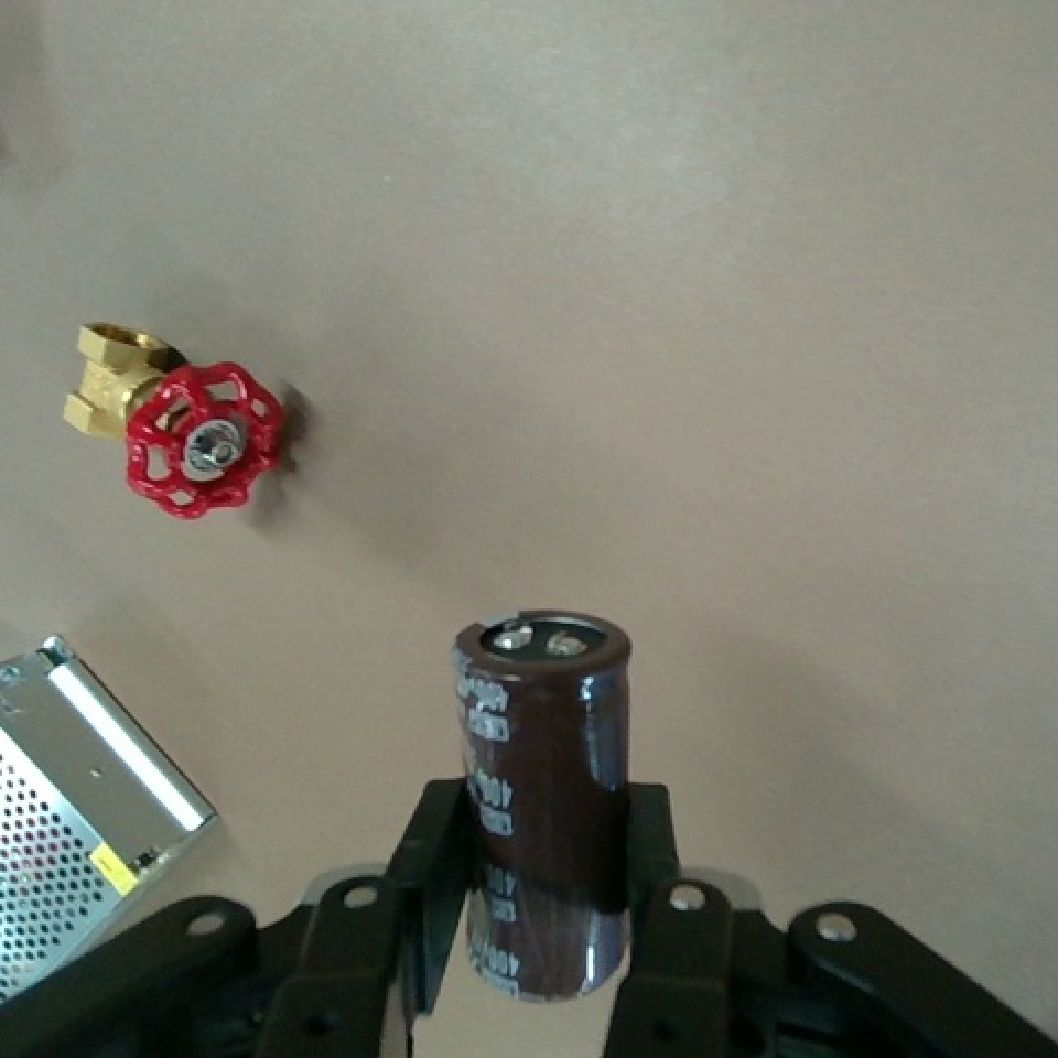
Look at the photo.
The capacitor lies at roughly 14 centimetres from the camera.
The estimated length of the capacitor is 7 centimetres.
